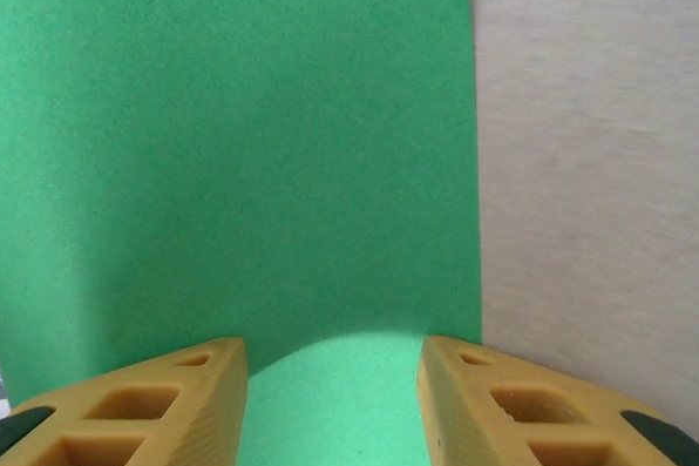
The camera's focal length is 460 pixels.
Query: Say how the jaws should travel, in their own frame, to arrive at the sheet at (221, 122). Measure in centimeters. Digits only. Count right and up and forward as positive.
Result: [-2.1, +4.6, +1.0]
